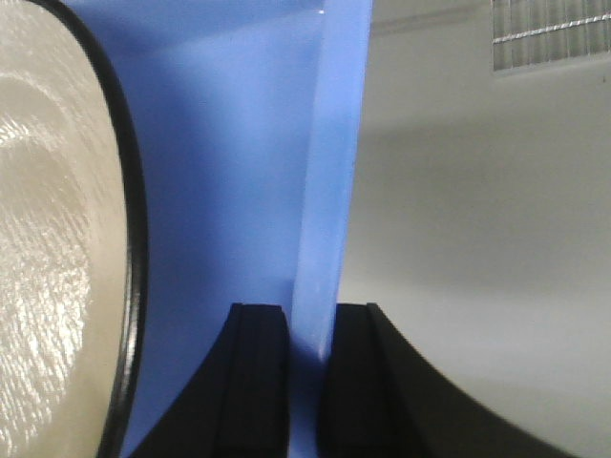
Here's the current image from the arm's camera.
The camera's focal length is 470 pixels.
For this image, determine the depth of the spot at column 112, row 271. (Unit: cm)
14.3 centimetres
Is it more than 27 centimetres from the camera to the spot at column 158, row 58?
No
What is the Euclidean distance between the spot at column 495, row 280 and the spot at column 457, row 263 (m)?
0.121 metres
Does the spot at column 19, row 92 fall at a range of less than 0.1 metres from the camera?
No
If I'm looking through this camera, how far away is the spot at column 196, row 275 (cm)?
17.3 centimetres
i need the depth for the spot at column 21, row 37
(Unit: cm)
16.0 centimetres
